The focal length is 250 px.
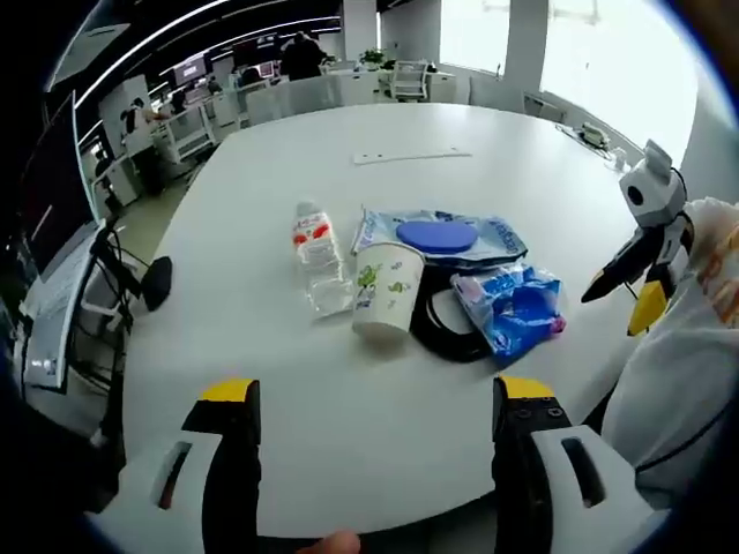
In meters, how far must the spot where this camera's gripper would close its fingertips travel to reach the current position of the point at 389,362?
0.112

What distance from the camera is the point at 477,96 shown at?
1.128 m

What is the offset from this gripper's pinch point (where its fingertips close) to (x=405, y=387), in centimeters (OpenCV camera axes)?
(3.0, 5.7, 8.9)

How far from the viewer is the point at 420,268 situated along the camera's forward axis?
0.800ft

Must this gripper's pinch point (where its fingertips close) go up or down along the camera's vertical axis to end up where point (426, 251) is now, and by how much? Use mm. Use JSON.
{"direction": "up", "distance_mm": 78}

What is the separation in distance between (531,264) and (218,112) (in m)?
5.424

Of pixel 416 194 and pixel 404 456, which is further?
pixel 416 194

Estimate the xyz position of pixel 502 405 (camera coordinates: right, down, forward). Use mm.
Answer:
(46, 48, 71)

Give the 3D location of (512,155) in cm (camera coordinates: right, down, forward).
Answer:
(38.2, -33.7, 55.2)

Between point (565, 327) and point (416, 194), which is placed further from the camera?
point (416, 194)

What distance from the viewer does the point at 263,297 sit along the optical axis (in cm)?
28.0

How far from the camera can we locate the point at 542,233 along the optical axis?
0.346 metres

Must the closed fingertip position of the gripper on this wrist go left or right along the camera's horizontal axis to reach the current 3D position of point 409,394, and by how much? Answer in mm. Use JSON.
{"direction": "right", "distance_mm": 33}

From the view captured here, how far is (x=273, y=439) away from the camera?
6.99 inches

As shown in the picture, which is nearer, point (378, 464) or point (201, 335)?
point (378, 464)

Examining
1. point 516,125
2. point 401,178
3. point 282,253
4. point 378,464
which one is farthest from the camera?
point 516,125

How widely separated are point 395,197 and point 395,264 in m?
0.211

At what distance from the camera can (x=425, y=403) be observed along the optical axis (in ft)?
0.662

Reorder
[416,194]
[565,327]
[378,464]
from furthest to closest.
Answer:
[416,194] > [565,327] > [378,464]

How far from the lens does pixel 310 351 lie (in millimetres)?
237

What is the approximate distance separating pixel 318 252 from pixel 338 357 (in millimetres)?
113

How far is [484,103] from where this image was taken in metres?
1.148

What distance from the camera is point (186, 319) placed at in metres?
0.256

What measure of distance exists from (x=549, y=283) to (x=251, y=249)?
0.412 m

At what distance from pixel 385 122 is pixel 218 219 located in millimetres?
585

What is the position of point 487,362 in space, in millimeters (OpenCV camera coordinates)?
(115, 92, 222)

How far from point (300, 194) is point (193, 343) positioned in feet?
1.017
